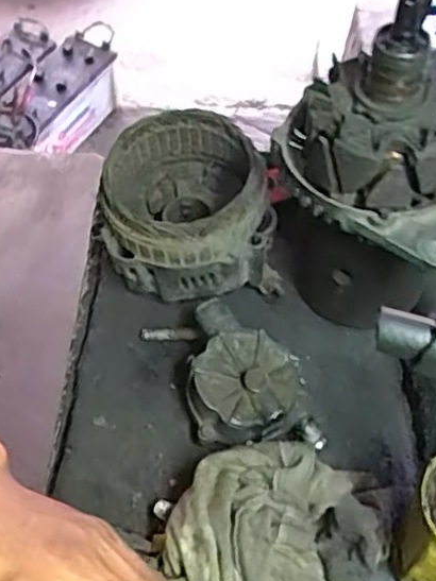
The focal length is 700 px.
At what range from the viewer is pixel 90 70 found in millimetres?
2257

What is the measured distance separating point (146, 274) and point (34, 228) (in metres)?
1.237

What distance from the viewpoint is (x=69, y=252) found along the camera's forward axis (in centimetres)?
173.0

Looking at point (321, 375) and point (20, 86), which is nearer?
point (321, 375)

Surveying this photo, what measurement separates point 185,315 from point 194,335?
27 millimetres

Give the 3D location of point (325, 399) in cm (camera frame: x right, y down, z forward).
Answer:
(8.6, 8.8, 55.6)

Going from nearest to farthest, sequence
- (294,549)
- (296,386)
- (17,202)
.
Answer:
(294,549), (296,386), (17,202)

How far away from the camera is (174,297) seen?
0.604 meters

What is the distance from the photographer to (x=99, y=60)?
2.280m

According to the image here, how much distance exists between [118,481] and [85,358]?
114mm

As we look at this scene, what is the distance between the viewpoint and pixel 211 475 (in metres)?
0.480

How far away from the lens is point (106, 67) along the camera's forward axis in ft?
7.474

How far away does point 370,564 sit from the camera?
443 mm

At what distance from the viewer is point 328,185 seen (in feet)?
1.571

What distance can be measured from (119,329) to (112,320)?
0.012 m

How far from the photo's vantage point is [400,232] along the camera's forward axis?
446mm

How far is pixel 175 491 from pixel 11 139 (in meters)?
1.704

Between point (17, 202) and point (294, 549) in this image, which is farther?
point (17, 202)

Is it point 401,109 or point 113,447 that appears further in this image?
point 113,447

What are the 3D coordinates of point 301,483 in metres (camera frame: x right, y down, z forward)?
(0.055, 0.128, 0.459)

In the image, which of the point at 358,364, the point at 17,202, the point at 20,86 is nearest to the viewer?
the point at 358,364

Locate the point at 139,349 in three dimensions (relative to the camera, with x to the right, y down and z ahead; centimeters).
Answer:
(-6.6, 5.1, 59.2)

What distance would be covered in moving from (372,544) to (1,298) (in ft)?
4.781
